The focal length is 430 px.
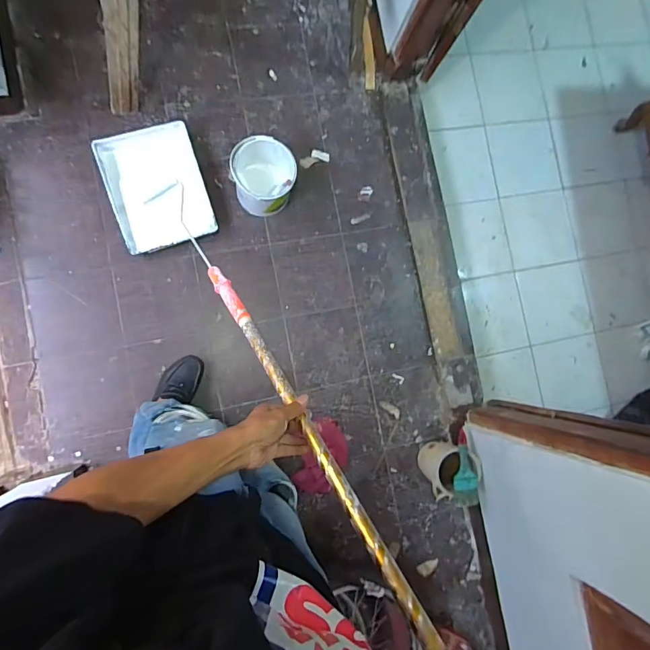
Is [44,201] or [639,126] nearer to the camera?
[44,201]

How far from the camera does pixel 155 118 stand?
142.3 centimetres

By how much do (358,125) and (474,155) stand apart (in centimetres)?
51.0

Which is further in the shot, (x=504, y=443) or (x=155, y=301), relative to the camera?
(x=155, y=301)

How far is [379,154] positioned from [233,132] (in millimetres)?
512

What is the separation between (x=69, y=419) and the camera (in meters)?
1.31

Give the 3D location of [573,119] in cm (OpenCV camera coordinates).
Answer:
(111.2, -91.9, 193.9)

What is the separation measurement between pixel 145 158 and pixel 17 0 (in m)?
0.68

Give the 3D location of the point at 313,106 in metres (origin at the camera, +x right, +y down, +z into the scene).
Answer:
(-0.039, -0.760, 1.509)

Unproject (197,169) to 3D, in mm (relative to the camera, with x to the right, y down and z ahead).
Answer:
(-397, -483, 1350)

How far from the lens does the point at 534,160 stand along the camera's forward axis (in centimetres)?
182.8

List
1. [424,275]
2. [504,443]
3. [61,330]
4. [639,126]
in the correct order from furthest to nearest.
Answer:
[639,126] → [424,275] → [61,330] → [504,443]

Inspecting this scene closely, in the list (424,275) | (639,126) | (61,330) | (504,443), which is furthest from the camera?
(639,126)

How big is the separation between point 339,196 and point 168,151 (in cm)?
56.9

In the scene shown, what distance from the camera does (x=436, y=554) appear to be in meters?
1.51

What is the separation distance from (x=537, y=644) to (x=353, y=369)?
92.6cm

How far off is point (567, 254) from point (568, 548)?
116.1cm

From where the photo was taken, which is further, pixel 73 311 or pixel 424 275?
pixel 424 275

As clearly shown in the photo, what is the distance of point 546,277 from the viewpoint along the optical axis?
5.753 feet

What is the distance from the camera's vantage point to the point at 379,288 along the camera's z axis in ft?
5.00

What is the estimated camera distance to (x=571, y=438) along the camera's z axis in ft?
3.19

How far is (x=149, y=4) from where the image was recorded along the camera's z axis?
143.5 cm

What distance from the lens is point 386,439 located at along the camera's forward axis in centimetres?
147.2
